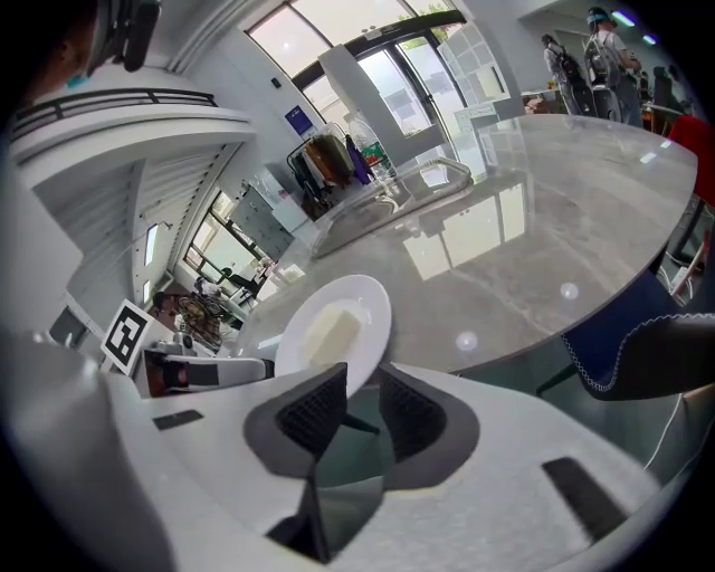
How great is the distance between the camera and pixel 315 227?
0.60 metres

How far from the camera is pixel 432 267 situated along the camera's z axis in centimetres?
16.0

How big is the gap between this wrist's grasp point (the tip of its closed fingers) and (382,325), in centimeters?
4.3

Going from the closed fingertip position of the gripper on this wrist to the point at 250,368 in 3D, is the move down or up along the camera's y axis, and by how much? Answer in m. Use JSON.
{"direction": "down", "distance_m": 0.033}

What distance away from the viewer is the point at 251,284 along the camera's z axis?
268.2 centimetres

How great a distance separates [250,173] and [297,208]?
132.2 cm

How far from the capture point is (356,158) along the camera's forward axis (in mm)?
2259

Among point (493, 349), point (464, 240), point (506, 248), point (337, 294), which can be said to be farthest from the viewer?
point (337, 294)

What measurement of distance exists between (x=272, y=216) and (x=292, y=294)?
10.047ft

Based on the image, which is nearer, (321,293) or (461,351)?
(461,351)

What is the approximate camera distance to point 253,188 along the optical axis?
2.40 meters

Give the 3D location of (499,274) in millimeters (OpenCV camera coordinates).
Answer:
(114, -4, 113)

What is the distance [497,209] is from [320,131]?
10.085 ft

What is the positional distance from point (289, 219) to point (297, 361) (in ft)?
9.93

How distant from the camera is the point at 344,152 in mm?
2196

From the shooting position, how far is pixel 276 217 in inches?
106.30

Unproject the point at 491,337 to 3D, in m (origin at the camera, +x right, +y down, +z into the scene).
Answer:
(0.087, 0.039, 0.091)

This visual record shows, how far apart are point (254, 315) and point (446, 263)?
0.42 meters

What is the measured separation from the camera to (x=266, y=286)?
464 mm

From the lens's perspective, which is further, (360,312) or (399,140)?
(399,140)

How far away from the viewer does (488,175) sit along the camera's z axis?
20.5 centimetres

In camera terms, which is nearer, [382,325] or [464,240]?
[382,325]

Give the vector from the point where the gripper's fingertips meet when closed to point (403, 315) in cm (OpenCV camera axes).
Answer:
(4.6, -2.1, 3.6)

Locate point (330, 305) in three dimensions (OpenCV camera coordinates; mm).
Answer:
(-36, 33, 204)

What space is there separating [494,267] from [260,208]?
3393 mm

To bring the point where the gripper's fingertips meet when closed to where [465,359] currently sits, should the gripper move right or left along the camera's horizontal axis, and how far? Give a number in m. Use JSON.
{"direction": "right", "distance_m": 0.076}

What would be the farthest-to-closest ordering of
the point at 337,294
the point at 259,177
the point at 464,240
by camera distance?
the point at 259,177, the point at 337,294, the point at 464,240
